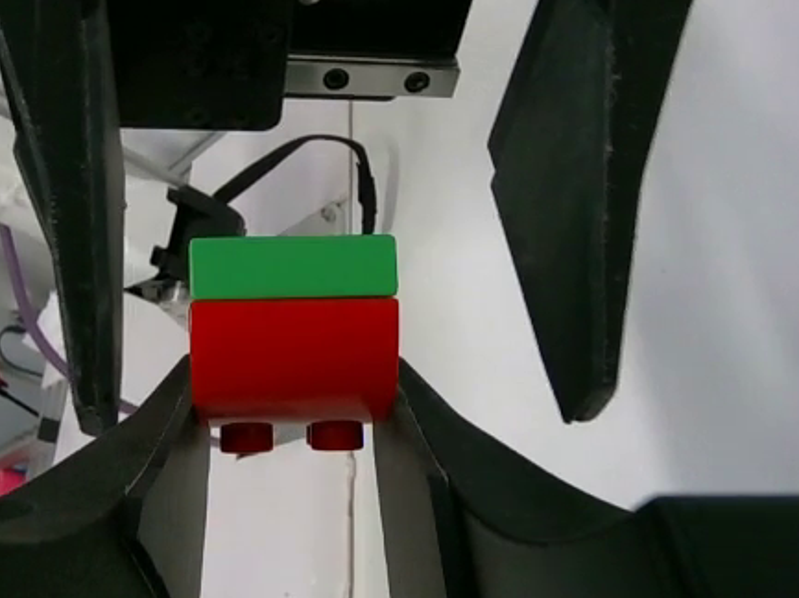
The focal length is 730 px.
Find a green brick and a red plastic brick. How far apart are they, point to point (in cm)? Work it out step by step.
Green brick: at (231, 268), depth ≈ 10.9 cm
Red plastic brick: at (301, 358), depth ≈ 10.9 cm
Gap in the image plane ≈ 1.7 cm
Depth gap = 10.9 - 10.9 = 0.0 cm
Straight-line distance = √(gap in the image plane² + depth gap²) = √(1.7² + 0.0²) = 1.7 cm
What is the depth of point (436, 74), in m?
0.174
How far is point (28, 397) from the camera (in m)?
1.678
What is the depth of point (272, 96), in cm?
16.6
